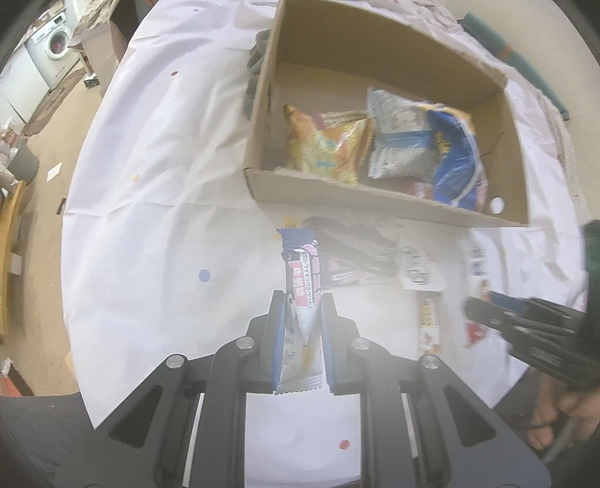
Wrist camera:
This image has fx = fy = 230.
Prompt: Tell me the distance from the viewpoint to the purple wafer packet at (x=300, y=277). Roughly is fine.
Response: 4 inches.

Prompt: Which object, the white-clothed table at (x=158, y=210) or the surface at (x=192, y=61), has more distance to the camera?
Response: The surface at (x=192, y=61).

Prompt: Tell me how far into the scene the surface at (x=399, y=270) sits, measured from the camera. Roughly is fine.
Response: 7 inches.

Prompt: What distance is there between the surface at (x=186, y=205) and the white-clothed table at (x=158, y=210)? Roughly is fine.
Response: 1 inch.

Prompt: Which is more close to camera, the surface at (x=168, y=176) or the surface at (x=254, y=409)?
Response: The surface at (x=254, y=409).

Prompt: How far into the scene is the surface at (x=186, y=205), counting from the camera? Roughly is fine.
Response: 7 inches.

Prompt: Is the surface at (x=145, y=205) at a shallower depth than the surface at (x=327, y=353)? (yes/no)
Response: No.

